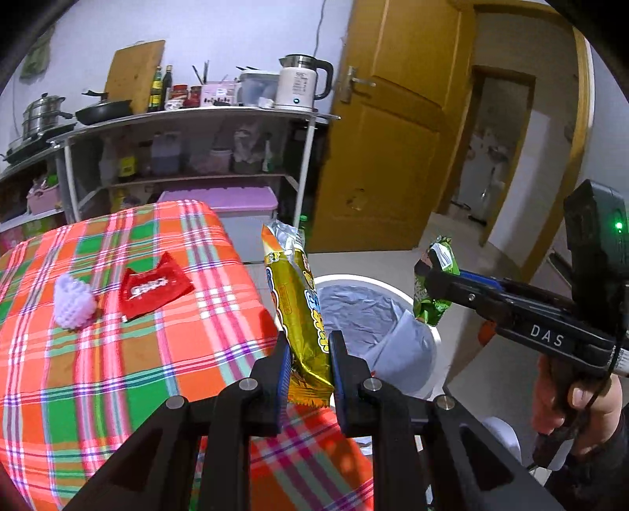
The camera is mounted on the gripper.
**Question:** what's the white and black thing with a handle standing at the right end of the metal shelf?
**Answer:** an electric kettle

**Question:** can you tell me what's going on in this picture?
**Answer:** a gripper is holding a shiny snack wrapper near a lined bin in a home kitchen, with a checkered cloth on the left and a person's hand holding another device on the right.

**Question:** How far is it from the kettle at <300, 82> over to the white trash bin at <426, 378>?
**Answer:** Roughly 92.3 cm.

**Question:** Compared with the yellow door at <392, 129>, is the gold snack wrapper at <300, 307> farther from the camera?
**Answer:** No.

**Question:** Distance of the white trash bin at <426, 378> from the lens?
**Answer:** About 27.3 cm from the camera.

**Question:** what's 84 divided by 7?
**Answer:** 12

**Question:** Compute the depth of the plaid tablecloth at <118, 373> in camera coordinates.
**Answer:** Roughly 15.6 cm from the viewpoint.

